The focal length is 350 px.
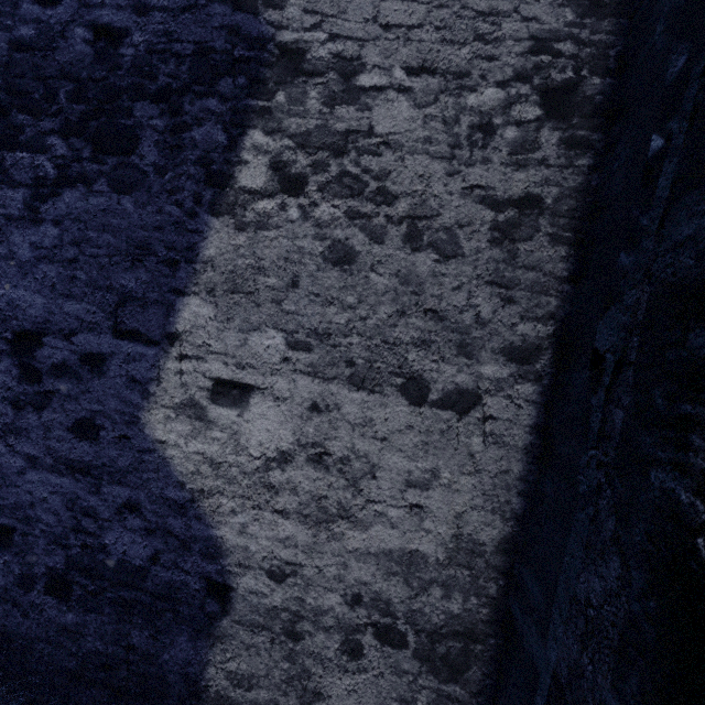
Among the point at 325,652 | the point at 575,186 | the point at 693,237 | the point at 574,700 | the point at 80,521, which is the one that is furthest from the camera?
the point at 80,521

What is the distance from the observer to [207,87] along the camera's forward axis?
6.91ft

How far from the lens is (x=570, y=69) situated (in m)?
1.88

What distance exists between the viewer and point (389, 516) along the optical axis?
1.97 metres

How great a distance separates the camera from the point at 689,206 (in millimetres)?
1185

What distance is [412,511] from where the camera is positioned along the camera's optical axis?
1.95 m

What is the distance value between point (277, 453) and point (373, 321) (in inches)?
37.2

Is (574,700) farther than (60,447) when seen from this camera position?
No

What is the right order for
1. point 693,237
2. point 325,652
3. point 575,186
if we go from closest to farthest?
point 693,237
point 575,186
point 325,652

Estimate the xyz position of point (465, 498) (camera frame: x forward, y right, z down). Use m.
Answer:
(1.92, 0.62, 0.80)

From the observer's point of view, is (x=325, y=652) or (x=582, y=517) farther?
(x=325, y=652)

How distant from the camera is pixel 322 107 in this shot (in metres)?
2.03

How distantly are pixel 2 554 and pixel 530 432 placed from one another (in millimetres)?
3308

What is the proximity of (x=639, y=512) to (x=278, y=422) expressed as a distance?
1.63 metres

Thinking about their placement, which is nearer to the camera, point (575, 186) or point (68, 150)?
point (575, 186)

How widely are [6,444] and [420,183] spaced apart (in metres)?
3.01

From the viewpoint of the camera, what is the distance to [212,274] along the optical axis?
2.10 meters

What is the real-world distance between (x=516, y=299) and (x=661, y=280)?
689mm

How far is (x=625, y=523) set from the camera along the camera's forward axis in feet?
3.89

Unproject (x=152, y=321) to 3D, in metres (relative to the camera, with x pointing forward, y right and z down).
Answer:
(2.14, -1.21, -0.19)

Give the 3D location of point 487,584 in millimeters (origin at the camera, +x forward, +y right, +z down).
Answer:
(1905, 729, 1253)

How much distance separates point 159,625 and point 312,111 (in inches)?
125

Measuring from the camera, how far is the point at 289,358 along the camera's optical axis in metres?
2.04
